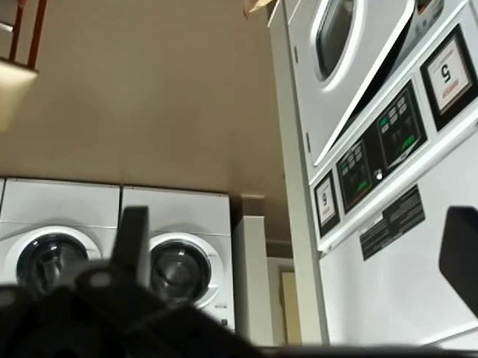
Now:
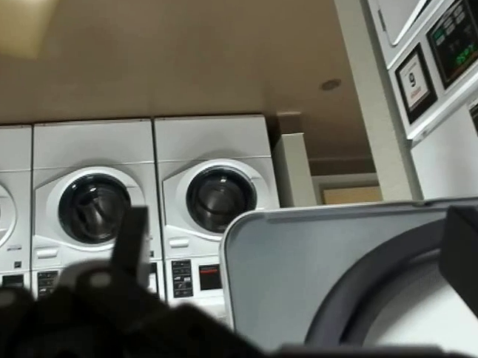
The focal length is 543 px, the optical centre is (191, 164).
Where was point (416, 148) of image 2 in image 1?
[323, 260]
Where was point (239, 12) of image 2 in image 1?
[209, 101]
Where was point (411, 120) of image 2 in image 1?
[321, 234]
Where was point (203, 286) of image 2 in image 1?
hidden
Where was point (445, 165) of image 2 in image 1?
[342, 280]
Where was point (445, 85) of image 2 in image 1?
[345, 210]
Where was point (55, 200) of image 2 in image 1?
[15, 254]
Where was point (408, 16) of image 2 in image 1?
[324, 145]
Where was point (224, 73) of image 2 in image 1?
[193, 153]
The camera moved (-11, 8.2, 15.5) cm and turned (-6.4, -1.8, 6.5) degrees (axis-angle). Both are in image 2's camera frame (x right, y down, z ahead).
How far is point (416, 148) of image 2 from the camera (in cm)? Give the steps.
Match in image 1: (323, 260)
Lens distortion: small
Corrected for the turn = (323, 260) rotated by (6.4, 1.8, -6.5) degrees = (346, 183)
Disparity in x = 346 − 416 = -70 px
Pixels from centre = 346 − 191 = 155 px
Depth = (focal length × move right − pixels from centre × move ahead) / disparity = (543 × (-11) − 155 × 15.5) / (-70) = (-5973 − 2402.5) / (-70) = -8375.5 / (-70) = 119.7 cm
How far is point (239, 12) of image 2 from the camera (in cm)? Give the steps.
Match in image 1: (209, 101)
Lens distortion: small
Corrected for the turn = (209, 101) rotated by (6.4, 1.8, -6.5) degrees = (216, 36)
Disparity in y = 36 − 12 = 24 px
Pixels from centre = 36 − 164 = -128 px
Depth = (focal length × move down − pixels from centre × move ahead) / disparity = (543 × 8.2 − (-128) × 15.5) / 24 = (4452.6 − (-1984)) / 24 = 6436.6 / 24 = 268.2 cm
